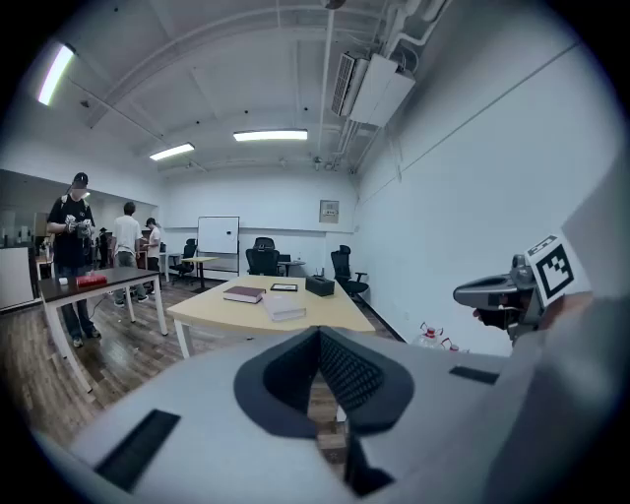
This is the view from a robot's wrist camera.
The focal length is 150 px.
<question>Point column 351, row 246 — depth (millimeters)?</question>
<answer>roughly 3529 millimeters</answer>
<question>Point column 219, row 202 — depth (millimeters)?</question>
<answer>roughly 3343 millimeters</answer>
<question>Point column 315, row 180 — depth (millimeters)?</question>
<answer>roughly 3387 millimeters</answer>
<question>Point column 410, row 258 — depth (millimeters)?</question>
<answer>roughly 1537 millimeters</answer>
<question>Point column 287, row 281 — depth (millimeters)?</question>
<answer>roughly 1384 millimeters</answer>
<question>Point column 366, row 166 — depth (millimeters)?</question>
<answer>roughly 2794 millimeters</answer>
